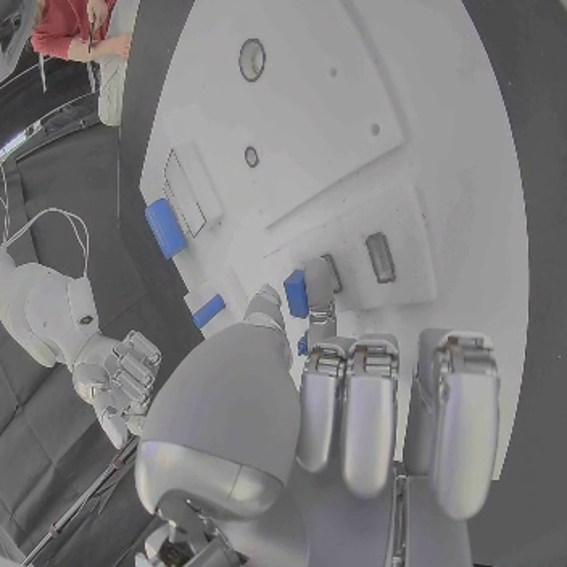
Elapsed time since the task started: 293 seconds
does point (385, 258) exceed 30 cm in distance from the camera no
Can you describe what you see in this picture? A grey robotic hand reaches over a white table with pale boards that have holes and slots and several blue blocks, while another robot hand is at the left and a person in a red top is at the upper left.
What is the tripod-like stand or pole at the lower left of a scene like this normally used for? Holding up equipment
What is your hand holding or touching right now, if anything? It seems to be at a small blue block
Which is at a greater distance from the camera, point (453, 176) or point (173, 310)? point (173, 310)
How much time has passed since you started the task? 293 seconds
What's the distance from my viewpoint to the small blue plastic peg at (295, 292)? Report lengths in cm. 13.7 cm
